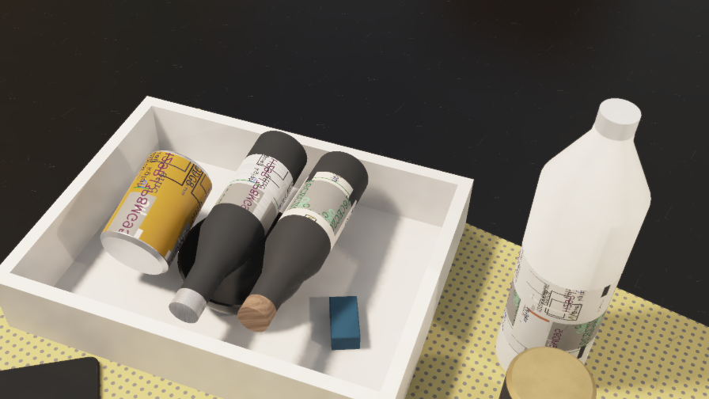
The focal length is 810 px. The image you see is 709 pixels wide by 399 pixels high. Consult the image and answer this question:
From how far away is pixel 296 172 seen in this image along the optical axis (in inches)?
34.10

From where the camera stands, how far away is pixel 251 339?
0.814m

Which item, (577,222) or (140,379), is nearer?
(577,222)

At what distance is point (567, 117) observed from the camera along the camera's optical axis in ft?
7.547

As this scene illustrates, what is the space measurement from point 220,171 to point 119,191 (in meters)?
0.122

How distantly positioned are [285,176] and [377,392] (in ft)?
0.852

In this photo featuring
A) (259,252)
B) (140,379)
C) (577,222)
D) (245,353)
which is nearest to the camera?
(577,222)

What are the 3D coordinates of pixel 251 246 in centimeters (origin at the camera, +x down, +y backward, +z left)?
(4.6, -79.3, 10.1)

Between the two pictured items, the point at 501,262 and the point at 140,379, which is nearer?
the point at 140,379

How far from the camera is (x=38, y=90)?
7.599ft

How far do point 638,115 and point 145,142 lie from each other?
23.16 inches

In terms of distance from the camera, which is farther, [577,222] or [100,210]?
[100,210]

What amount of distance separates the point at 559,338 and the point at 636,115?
229mm

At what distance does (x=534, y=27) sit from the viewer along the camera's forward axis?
2620 mm

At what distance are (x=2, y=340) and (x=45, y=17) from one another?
2009mm

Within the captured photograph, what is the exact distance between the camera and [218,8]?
2.645 m

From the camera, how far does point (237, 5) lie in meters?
2.658

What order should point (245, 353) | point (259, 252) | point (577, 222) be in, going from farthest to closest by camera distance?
point (259, 252) → point (245, 353) → point (577, 222)

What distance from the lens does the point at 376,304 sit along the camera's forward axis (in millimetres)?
850

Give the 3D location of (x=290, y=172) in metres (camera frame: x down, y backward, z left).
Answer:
(-0.028, -0.854, 0.068)

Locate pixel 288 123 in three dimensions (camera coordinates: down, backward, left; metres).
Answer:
(-0.209, -2.245, 0.183)

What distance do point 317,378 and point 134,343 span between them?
0.598 feet

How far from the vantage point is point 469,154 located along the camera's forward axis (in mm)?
2177
